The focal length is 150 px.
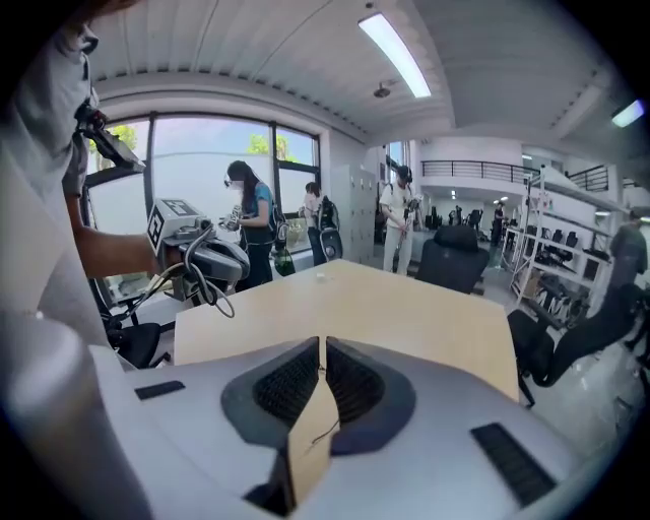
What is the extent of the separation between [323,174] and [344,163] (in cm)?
51.9

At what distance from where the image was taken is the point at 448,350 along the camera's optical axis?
1.076 feet

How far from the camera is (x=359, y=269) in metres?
0.90

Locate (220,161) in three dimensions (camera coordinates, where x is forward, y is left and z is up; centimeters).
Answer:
(159.7, 135.6, 131.6)

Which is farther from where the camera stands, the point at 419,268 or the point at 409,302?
the point at 419,268

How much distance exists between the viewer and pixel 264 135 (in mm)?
1854

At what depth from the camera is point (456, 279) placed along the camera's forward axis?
895mm

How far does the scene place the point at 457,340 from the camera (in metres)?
0.35

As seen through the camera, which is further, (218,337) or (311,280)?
(311,280)

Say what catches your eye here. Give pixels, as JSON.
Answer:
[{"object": "thin wire", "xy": [323, 436]}]

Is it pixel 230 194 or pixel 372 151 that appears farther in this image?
pixel 372 151

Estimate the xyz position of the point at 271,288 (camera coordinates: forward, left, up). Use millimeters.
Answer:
(709, 249, -131)

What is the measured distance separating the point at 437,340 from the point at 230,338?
2.095 feet

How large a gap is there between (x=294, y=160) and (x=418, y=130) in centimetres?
238.0

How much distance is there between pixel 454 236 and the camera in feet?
3.08

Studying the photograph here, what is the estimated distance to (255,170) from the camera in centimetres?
195.1

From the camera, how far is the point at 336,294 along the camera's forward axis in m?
0.66

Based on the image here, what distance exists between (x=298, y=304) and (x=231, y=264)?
1.439 feet
